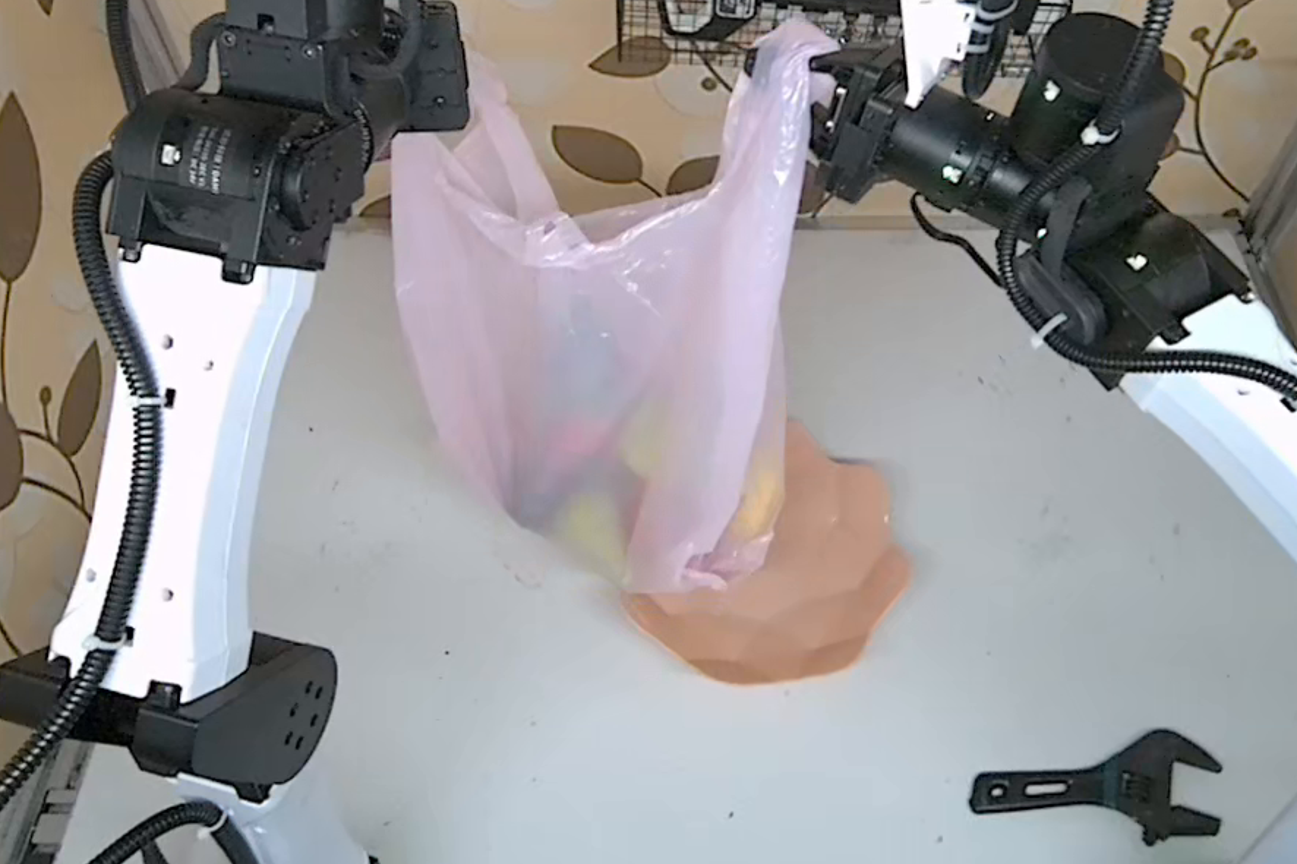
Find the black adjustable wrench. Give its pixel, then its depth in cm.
(1139, 775), 83.4 cm
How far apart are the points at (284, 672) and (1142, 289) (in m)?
0.439
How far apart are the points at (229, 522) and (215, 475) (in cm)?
2.5
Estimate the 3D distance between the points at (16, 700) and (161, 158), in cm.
22.5
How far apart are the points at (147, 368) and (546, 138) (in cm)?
79.1
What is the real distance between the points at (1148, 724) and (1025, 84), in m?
0.579
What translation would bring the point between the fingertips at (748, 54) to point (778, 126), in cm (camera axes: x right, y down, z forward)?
1.5, 4.6, -2.2
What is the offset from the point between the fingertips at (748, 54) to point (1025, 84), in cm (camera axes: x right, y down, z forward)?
12.8, 4.2, -10.6
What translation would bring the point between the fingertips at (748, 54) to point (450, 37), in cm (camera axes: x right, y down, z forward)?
-16.3, 0.5, -5.7
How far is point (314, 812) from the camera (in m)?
0.595
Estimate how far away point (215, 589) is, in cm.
44.1
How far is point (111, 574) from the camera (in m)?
0.426
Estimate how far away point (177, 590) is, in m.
0.425
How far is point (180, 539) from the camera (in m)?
0.424
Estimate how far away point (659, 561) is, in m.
0.743
